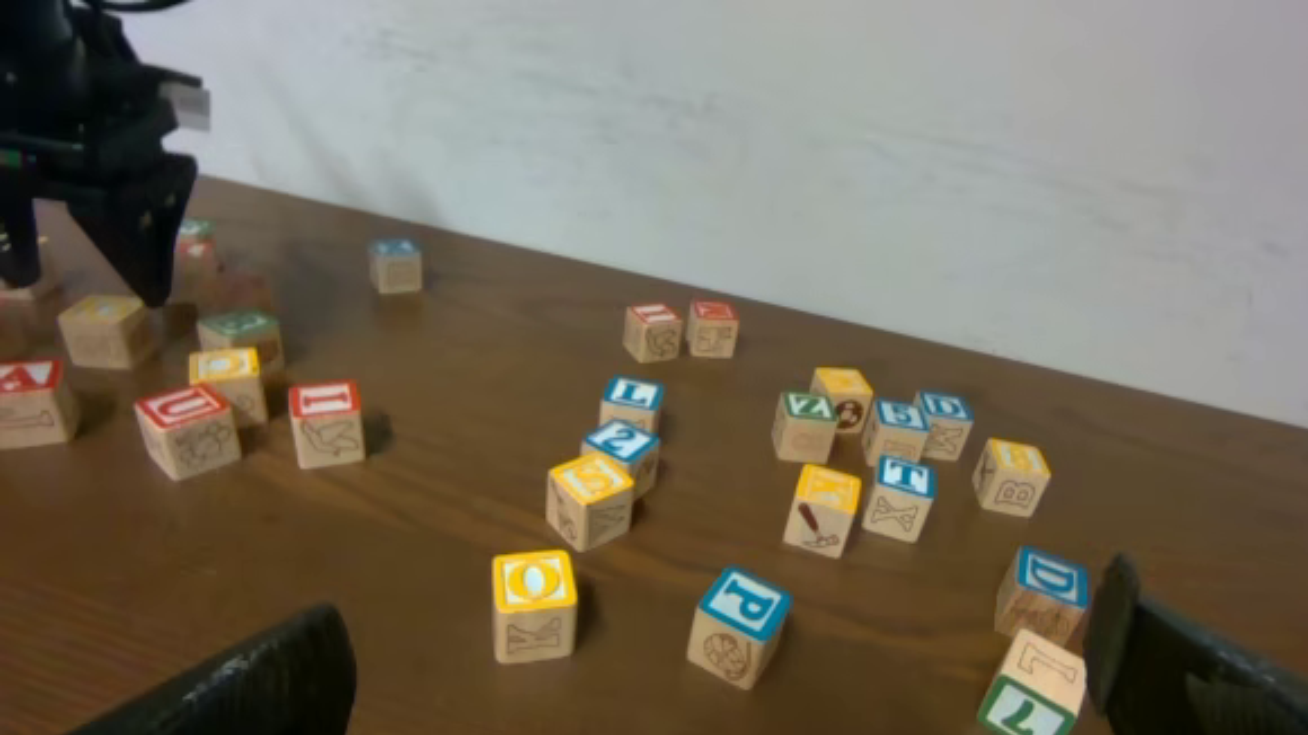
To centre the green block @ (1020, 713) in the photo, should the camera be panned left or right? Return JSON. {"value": "right"}
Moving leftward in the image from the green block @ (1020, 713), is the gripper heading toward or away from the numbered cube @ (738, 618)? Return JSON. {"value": "toward"}
